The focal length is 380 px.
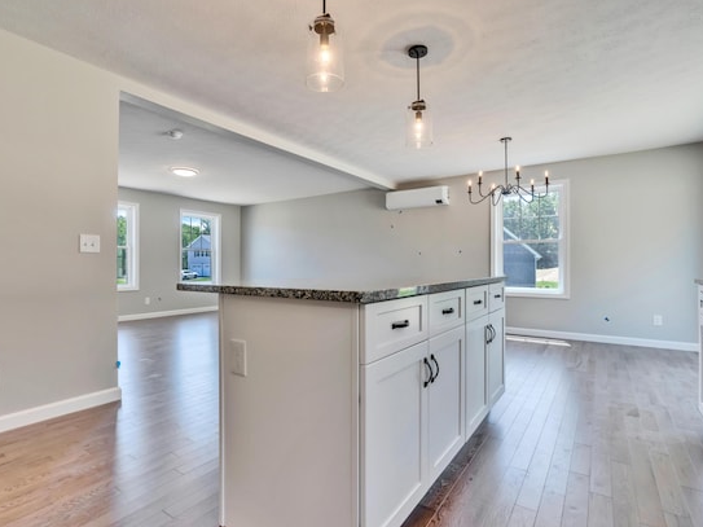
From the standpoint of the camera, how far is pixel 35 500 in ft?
5.08

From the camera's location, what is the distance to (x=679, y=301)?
4591mm

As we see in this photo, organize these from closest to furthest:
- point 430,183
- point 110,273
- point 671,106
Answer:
point 110,273 < point 671,106 < point 430,183

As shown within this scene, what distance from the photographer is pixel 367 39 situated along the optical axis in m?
2.33

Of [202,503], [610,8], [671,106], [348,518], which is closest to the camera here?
[348,518]

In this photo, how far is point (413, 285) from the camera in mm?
1454

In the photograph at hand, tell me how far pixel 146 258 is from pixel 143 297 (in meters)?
0.71

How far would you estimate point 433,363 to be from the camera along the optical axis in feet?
5.20

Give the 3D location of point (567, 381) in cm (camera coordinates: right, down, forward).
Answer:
(185, 101, 335)

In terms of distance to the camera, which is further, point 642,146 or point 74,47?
point 642,146

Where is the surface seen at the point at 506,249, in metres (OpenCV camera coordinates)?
(2.25, -0.21, 5.65)

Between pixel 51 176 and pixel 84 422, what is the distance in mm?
1553

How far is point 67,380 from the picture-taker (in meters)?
2.44

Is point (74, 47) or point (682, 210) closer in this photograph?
point (74, 47)

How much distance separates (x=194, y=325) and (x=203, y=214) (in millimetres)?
2858

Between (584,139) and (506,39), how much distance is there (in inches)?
98.1

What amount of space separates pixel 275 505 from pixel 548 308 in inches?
195

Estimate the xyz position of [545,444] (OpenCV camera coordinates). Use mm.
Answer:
(1088, 1019, 2191)

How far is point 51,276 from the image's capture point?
2.35 meters

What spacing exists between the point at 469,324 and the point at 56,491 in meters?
2.06

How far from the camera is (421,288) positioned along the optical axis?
1.47 meters

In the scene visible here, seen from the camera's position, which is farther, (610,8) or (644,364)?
(644,364)

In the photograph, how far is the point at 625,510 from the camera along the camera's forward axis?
161cm
